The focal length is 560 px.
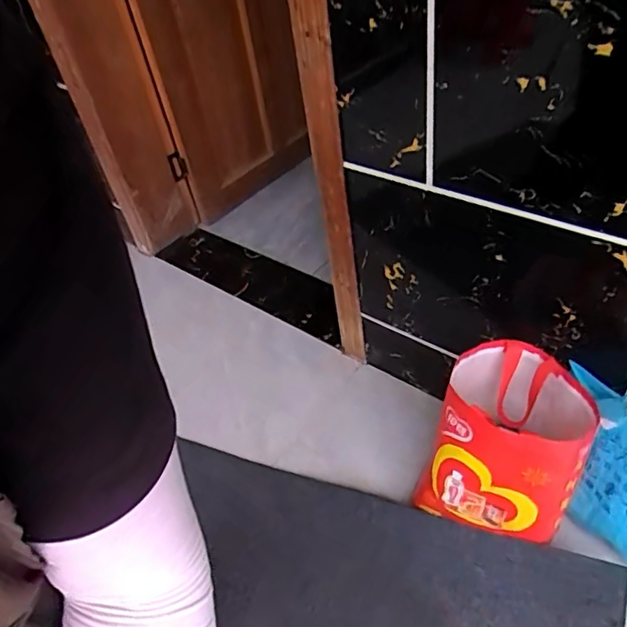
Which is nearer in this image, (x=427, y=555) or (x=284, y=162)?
(x=427, y=555)

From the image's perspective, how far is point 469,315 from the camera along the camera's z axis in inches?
43.45

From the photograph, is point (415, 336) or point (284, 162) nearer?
point (415, 336)

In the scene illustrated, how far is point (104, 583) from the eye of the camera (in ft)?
0.86

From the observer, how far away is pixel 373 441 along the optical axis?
1275mm

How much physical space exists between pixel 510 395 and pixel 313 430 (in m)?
0.48

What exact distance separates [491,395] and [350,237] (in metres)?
0.43

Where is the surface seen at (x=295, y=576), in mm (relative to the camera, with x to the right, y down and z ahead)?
(-35, 513, 1088)

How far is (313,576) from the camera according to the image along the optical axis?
1.08m

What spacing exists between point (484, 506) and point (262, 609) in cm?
45.8

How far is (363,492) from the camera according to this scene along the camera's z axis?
3.872 ft

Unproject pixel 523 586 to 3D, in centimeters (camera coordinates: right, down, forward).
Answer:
(36.6, 47.5, 97.0)

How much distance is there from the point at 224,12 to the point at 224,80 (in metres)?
0.20

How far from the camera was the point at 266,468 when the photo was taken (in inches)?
49.89

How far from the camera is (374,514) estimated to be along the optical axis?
1132 millimetres

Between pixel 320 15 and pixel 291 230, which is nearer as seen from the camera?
pixel 320 15

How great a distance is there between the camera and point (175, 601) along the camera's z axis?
0.910 ft

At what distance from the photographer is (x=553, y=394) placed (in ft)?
3.23

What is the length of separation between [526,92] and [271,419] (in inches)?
36.39

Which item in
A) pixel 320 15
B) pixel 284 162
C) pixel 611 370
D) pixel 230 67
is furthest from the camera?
pixel 284 162

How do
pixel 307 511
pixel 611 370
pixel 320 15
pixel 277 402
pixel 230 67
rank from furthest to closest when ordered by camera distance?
pixel 230 67, pixel 277 402, pixel 307 511, pixel 611 370, pixel 320 15

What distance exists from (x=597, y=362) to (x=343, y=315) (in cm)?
59.2

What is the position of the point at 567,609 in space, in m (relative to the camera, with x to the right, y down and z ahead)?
(0.424, 0.494, 0.932)
